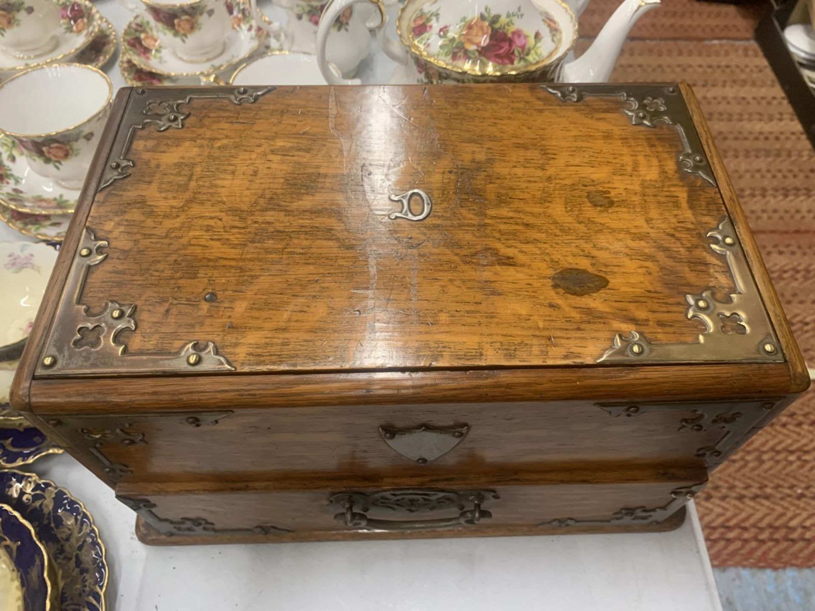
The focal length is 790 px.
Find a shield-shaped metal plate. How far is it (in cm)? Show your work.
Pixel: (424, 441)
Edges: (385, 441), (463, 439)
Apparent size = √((463 - 385)² + (441 - 439)²) = 78 px
True size ≈ 4.2 cm
Depth = focal length · true size / apparent size = 790 · 4.2 / 78 = 42.5 cm
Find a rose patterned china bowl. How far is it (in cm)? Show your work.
Pixel: (279, 70)
Edges: (232, 75), (335, 68)
Apparent size = √((335 - 232)² + (75 - 68)²) = 103 px
True size ≈ 8.1 cm
Depth = focal length · true size / apparent size = 790 · 8.1 / 103 = 62.1 cm
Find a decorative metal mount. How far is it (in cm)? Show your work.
Pixel: (104, 330)
Edges: (57, 309), (233, 369)
Apparent size = √((233 - 57)² + (369 - 309)²) = 186 px
True size ≈ 9.3 cm
Depth = focal length · true size / apparent size = 790 · 9.3 / 186 = 39.5 cm
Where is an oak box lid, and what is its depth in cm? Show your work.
Pixel: (389, 266)
Edges: (69, 238), (748, 232)
Apparent size = √((748 - 69)² + (238 - 232)²) = 679 px
True size ≈ 37.3 cm
Depth = focal length · true size / apparent size = 790 · 37.3 / 679 = 43.4 cm
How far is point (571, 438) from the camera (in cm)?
43.7
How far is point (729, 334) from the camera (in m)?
0.40
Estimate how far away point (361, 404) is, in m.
0.39
